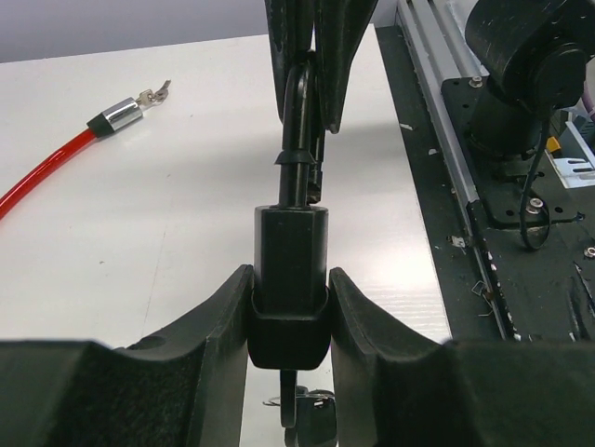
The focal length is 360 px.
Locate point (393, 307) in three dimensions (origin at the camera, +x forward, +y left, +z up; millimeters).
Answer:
(279, -73, -61)

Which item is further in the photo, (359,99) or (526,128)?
(359,99)

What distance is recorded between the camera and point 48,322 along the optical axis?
0.980 ft

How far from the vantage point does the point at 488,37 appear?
265 millimetres

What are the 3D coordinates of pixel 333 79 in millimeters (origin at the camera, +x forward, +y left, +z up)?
(117, -11, 48)

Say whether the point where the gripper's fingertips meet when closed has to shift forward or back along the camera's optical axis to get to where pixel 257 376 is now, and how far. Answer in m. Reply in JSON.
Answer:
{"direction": "forward", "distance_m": 0.110}

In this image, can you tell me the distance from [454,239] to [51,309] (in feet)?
1.171

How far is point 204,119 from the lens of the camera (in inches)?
16.73

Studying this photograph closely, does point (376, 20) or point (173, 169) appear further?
point (376, 20)

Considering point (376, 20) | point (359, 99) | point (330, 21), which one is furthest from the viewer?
point (376, 20)

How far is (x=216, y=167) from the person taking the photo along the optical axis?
38.0cm

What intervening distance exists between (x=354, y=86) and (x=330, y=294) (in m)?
0.369

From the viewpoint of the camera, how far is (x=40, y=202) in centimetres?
37.7

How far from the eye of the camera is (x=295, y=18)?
10.8 cm

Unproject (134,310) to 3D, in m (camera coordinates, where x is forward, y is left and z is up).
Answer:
(0.298, 0.137, -0.068)

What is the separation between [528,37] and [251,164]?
0.253m

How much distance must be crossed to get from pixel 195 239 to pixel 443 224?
0.754 ft

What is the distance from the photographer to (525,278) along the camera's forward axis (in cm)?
28.0

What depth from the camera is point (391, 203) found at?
1.094ft

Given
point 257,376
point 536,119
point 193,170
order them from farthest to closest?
point 193,170
point 536,119
point 257,376

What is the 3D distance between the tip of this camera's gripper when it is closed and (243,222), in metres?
0.195

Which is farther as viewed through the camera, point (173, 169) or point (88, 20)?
point (88, 20)

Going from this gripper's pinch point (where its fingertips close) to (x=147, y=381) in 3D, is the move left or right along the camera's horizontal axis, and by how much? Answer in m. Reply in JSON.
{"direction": "left", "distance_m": 0.016}

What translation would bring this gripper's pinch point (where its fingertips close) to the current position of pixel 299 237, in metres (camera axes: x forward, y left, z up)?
(-0.037, -0.004, 0.016)

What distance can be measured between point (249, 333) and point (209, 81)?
42.9 cm

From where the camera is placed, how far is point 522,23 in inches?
9.46

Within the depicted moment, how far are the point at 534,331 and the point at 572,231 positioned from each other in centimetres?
9.7
